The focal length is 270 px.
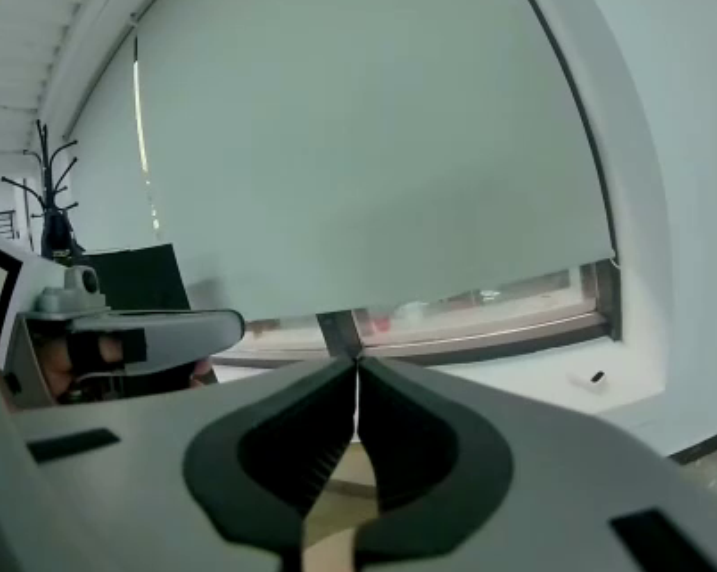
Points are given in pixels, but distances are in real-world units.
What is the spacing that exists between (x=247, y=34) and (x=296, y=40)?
0.25 metres

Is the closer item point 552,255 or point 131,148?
point 552,255

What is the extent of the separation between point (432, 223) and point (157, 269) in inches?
34.43

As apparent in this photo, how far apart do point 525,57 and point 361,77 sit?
44.9 centimetres

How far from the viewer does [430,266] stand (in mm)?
720

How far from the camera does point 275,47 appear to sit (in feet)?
2.17

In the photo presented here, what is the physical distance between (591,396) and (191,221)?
4.837ft

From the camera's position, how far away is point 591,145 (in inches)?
18.80

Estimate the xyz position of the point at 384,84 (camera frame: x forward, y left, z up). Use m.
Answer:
(0.598, -0.069, 0.540)

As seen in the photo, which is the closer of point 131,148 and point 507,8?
point 507,8

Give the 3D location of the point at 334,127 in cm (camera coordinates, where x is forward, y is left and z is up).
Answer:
(68.7, 7.3, 45.4)

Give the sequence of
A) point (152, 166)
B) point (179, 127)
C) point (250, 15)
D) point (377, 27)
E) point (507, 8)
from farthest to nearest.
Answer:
point (152, 166)
point (179, 127)
point (250, 15)
point (377, 27)
point (507, 8)

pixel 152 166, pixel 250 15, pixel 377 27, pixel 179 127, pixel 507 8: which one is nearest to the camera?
pixel 507 8

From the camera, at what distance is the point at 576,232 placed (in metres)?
0.56

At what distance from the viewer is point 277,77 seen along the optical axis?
69.4cm

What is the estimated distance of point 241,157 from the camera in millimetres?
840

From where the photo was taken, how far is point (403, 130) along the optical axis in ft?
2.05

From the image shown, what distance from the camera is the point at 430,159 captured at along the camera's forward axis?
0.63m

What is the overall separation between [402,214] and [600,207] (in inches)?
20.50

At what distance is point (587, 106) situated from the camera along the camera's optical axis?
0.44 meters

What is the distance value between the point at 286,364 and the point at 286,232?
24.70 inches

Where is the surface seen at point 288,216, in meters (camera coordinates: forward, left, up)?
(0.838, 0.230, 0.220)
